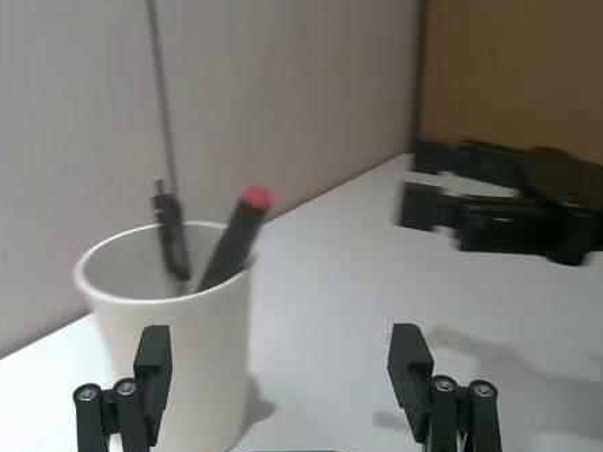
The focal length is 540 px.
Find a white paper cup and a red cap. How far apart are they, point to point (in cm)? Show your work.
White paper cup: at (120, 276), depth: about 29.0 cm
Red cap: at (256, 196), depth: about 24.0 cm
Difference in the image plane: about 8.4 cm
Depth difference = 29.0 - 24.0 = 5.0 cm
Total distance = sqrt(difference in the image plane^2 + depth difference^2) = sqrt(8.4^2 + 5.0^2) = 9.8 cm
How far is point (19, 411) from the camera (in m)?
0.34
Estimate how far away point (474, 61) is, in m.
0.74
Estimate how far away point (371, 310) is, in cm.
42.4
